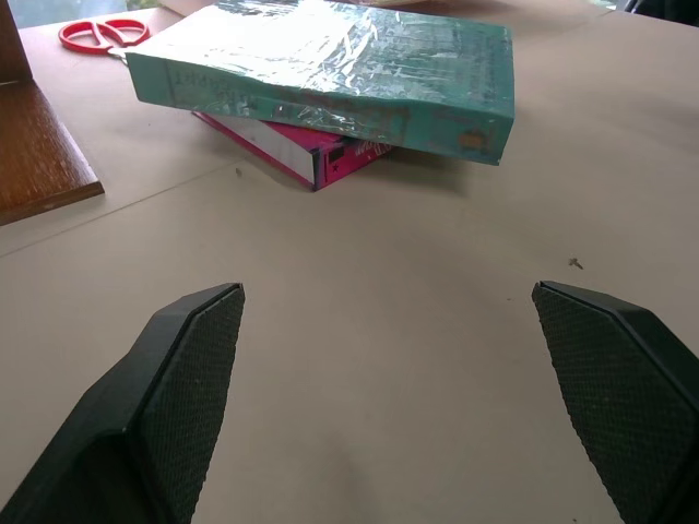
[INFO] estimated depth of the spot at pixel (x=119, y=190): 27 centimeters.
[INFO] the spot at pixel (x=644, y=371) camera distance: 7 centimeters.
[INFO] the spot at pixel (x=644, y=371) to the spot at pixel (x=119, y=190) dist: 28 centimeters.
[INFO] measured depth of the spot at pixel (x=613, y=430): 7 centimeters.
